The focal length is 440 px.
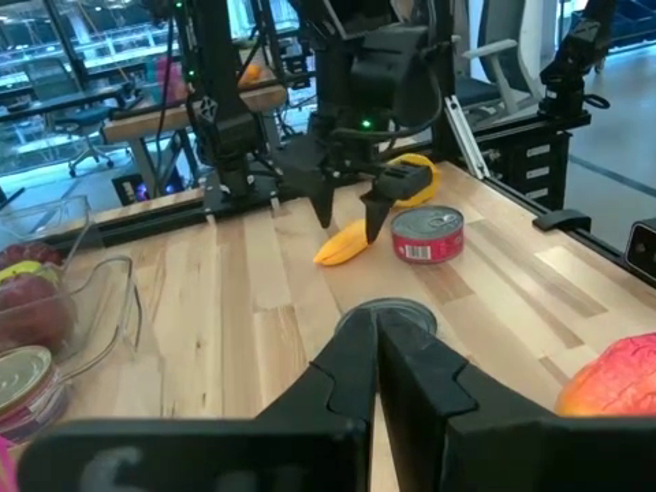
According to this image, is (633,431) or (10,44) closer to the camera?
(633,431)

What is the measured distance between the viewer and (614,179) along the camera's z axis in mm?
2290

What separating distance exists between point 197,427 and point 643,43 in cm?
492.0

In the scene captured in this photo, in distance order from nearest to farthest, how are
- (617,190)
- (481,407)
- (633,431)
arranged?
(633,431) → (481,407) → (617,190)

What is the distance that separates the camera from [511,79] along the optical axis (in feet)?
7.341

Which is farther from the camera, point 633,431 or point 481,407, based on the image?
point 481,407

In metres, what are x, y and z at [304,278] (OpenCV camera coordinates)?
(-0.028, 0.038, 0.522)

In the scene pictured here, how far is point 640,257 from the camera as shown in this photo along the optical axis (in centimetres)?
39.5

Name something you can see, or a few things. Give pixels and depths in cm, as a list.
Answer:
- banana (346, 245): 52.7 cm

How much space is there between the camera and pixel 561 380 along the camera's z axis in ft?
1.066

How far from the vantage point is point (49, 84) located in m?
3.846

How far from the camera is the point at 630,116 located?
119.31 inches

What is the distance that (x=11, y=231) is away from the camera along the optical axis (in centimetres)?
67.1

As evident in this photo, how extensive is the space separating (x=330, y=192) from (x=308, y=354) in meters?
0.203

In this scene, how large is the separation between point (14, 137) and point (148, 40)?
4.750 feet

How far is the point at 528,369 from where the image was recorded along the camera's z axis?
1.115 ft

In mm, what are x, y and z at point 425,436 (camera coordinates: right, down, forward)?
(15, 29, 67)

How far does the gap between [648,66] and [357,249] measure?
194.15 inches
